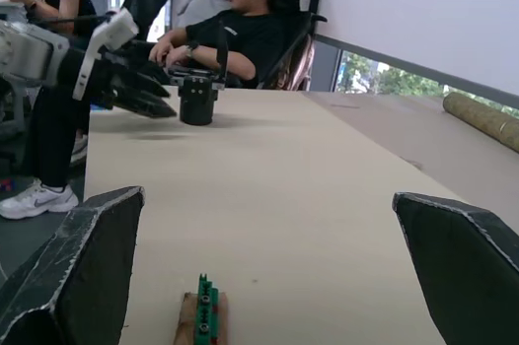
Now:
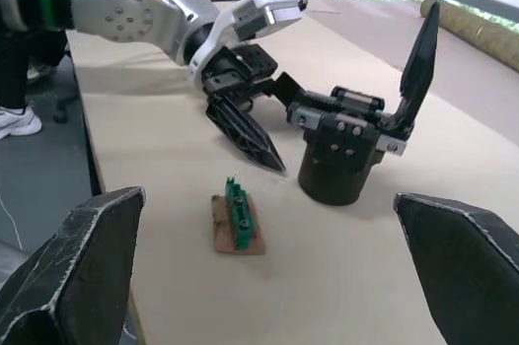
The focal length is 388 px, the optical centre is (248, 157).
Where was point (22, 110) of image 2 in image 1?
[61, 189]
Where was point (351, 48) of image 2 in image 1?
[364, 142]
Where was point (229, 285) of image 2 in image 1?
out of view
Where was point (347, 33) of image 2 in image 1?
[363, 126]
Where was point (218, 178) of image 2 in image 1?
[195, 274]
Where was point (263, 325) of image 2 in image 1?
out of view
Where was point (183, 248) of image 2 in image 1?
out of view
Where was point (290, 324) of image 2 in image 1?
out of view
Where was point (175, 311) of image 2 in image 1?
out of view
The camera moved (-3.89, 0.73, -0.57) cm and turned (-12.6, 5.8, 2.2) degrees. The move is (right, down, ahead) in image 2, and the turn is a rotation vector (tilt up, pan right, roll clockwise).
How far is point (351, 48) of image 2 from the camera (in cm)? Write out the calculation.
Match in image 1: (364, 142)
Lens distortion: small
Corrected for the turn = (364, 142) rotated by (12.6, -5.8, -2.2) degrees = (323, 52)
Shift in x = 323 - 351 = -28 px
Pixels from centre = 323 - 248 = 75 px
Depth = (focal length × move right - pixels from centre × move ahead) / shift = (388 × (-3.89) - 75 × (-0.57)) / (-28) = (-1509.32 - (-42.75)) / (-28) = -1466.57 / (-28) = 52.4 cm
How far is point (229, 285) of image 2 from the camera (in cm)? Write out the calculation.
Match in image 1: out of view, so can't triangulate
Depth ≈ 19.7 cm
